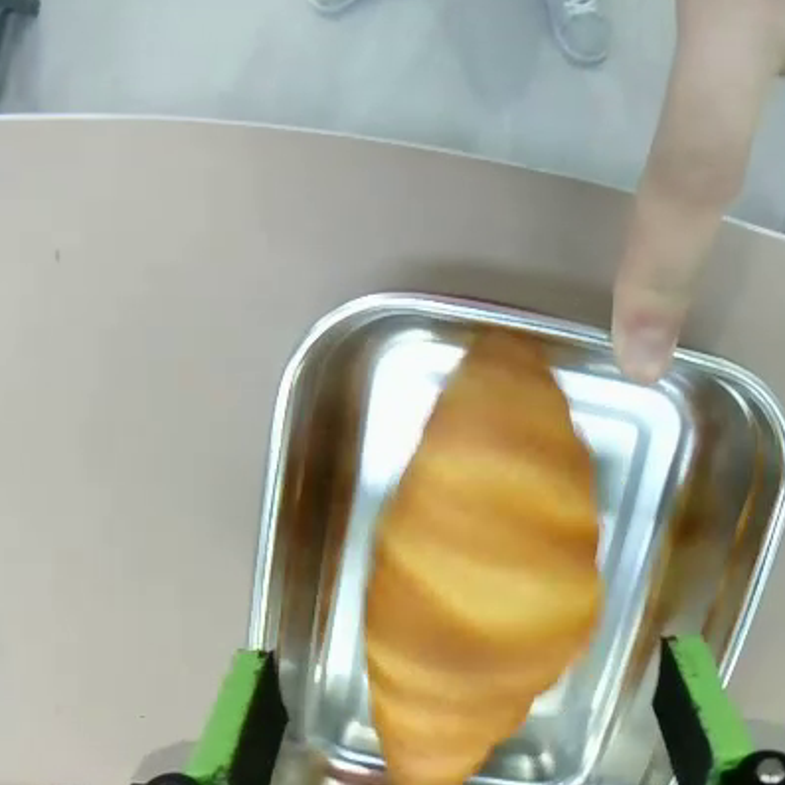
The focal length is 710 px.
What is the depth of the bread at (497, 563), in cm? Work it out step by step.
True span ~ 6.1 cm
Edges: (374, 553), (599, 572)
Span in pixels = sqrt((599 - 374)**2 + (572 - 553)**2) = 226 px
Depth = focal length * true span / span in pixels = 710 * 6.1 / 226 = 19.2 cm
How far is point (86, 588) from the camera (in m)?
0.24
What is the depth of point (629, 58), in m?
0.97
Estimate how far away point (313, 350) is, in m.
0.16
